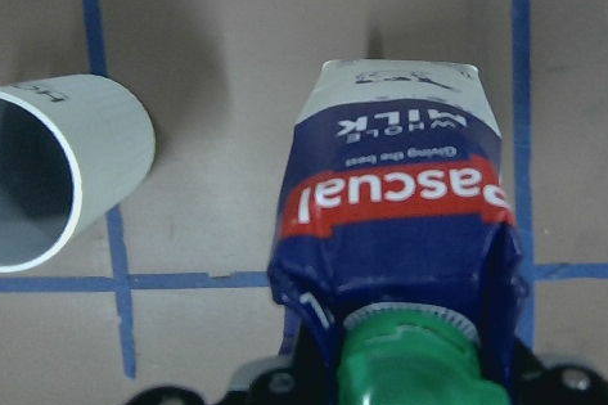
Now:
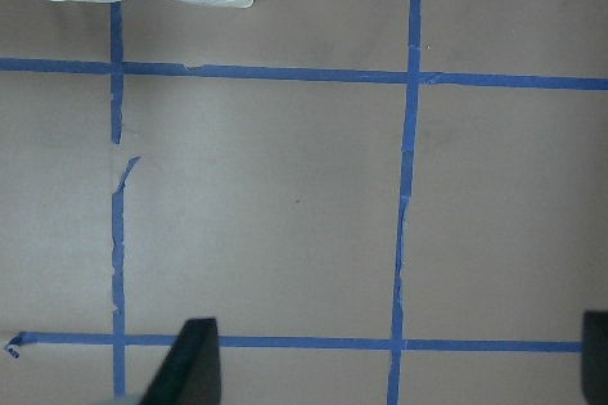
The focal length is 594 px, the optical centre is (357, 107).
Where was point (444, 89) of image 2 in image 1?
[571, 286]
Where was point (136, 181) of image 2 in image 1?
out of view
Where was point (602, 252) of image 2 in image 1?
out of view
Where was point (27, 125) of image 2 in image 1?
[21, 361]
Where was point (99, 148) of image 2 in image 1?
[113, 385]
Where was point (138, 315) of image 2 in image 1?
out of view
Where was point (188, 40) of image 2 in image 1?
[213, 244]
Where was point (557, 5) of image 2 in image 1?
out of view
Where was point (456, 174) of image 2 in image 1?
hidden
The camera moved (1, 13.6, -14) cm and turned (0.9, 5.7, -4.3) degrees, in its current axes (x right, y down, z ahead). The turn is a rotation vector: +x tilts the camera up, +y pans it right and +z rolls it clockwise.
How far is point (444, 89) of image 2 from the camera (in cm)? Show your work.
In image 1: (571, 286)
Lens distortion: small
Corrected for the turn = (571, 286) rotated by (-0.9, -5.7, 4.3) degrees = (493, 304)
Shift in y = 304 − 89 = 215 px
Pixels from centre = 304 − 107 = 197 px
Depth = (focal length × move down − pixels from centre × move ahead) ÷ shift = (594 × 13.6 − 197 × (-14)) ÷ 215 = (8078.4 − (-2758)) ÷ 215 = 10836.4 ÷ 215 = 50.4 cm
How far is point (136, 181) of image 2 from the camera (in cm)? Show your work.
In image 1: out of view, so can't triangulate
Estimated depth ≈ 50.3 cm
